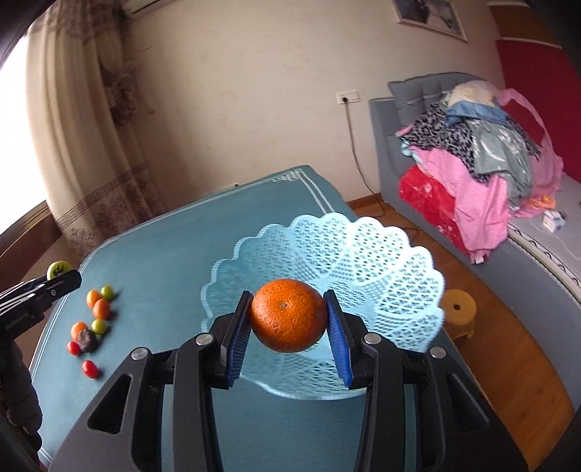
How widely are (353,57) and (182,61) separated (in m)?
1.227

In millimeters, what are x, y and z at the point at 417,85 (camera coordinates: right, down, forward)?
(939, -1125, 1131)

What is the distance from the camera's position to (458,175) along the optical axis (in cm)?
85.1

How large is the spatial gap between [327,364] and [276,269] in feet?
0.422

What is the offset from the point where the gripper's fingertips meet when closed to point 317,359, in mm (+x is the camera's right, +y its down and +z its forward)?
(24, 69, 45)

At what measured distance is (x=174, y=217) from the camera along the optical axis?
0.576 metres

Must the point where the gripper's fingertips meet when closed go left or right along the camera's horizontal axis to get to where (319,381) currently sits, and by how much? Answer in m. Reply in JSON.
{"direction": "right", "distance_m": 0.022}

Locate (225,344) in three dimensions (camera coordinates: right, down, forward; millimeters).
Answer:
(-24, 39, 74)

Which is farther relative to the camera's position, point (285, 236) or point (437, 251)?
point (437, 251)

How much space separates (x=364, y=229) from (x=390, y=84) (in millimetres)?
1556

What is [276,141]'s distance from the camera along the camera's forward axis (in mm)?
1458

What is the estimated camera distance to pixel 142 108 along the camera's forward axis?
3.668 feet

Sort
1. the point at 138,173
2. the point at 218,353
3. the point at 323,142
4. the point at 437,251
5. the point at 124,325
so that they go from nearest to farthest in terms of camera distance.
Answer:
1. the point at 218,353
2. the point at 124,325
3. the point at 437,251
4. the point at 138,173
5. the point at 323,142

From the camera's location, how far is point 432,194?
3.650 ft

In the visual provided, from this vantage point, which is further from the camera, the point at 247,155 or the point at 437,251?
the point at 247,155

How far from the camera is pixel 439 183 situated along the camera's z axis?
3.475 feet

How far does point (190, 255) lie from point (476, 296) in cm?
123.1

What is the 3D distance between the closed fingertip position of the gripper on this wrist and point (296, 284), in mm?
25

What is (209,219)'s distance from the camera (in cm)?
50.0

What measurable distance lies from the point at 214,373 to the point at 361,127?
1.789m

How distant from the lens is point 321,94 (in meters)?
1.333

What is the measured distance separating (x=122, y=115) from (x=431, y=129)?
1.956m

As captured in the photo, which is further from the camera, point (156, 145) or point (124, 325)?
point (156, 145)

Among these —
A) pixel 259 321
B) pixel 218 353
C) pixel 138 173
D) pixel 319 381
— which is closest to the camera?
pixel 218 353

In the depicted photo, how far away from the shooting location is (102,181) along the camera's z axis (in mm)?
742

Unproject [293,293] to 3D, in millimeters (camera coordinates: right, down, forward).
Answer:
(2, 26, 103)

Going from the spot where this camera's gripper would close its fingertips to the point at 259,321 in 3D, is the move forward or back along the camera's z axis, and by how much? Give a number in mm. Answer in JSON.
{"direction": "back", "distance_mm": 30}
